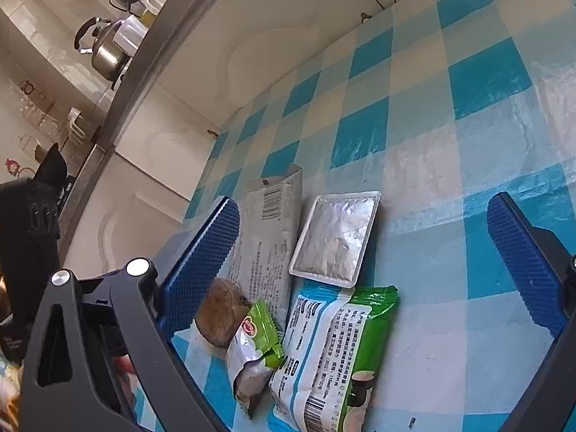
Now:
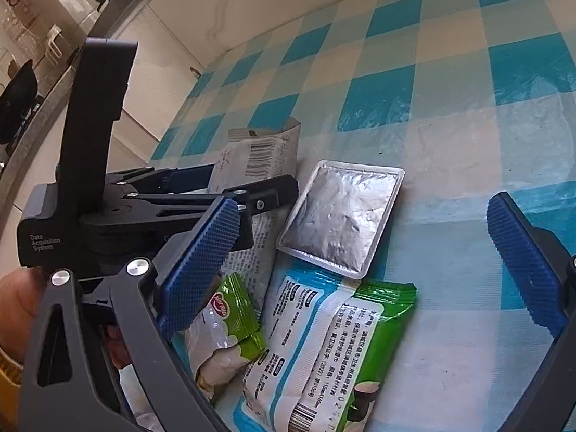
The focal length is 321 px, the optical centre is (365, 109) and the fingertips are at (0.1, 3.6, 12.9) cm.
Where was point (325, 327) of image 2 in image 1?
[326, 329]
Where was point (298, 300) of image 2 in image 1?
[307, 311]
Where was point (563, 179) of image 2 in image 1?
[515, 175]
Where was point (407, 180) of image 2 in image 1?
[386, 200]
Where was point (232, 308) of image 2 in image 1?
[259, 329]
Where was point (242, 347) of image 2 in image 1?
[266, 358]
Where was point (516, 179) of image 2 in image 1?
[473, 183]
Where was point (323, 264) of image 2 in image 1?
[324, 279]
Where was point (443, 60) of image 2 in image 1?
[412, 87]
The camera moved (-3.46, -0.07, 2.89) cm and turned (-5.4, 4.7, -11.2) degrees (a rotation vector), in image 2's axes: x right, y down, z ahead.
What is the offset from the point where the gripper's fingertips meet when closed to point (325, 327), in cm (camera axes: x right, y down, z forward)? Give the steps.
In image 1: (326, 329)
Lens distortion: too large to triangulate
Depth by eye ~ 11.4 cm
Right of the camera ~ -1.7 cm
Down from the camera ~ 9.4 cm
From the fingertips = (right, down, depth) - fingertips = (-1.7, 9.4, 11.4) - (0.1, 3.6, 12.9) = (-1.8, 5.8, -1.5) cm
If I closed now, would that point be between the fingertips? no
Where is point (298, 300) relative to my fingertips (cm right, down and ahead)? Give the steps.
In image 1: (307, 311)
Lens distortion: too large to triangulate
Depth by eye ~ 13.2 cm
Right of the camera ~ -3.2 cm
Down from the camera ~ 9.2 cm
From the fingertips = (right, down, depth) - fingertips = (-3.2, 9.2, 13.2) - (0.1, 3.6, 12.9) = (-3.3, 5.6, 0.3) cm
If I closed now, would that point be between the fingertips? no
